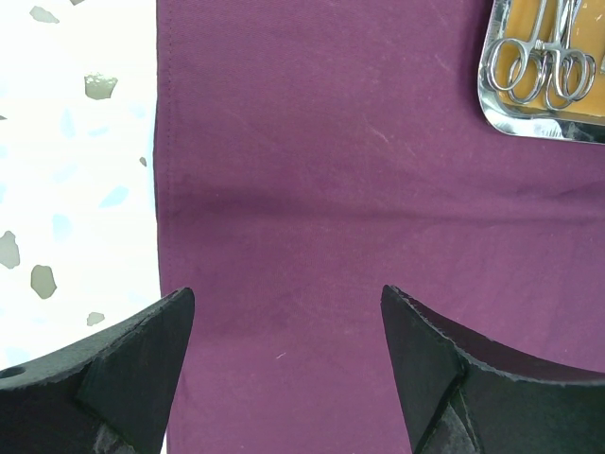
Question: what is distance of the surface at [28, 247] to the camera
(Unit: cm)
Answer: 19.2 cm

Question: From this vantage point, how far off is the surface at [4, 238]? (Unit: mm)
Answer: 188 mm

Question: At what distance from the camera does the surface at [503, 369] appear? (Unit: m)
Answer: 0.068 m

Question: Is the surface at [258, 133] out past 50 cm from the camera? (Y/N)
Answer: N

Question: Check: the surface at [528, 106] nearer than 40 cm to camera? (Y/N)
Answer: Y

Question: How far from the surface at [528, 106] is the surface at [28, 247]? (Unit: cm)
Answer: 30.4 cm

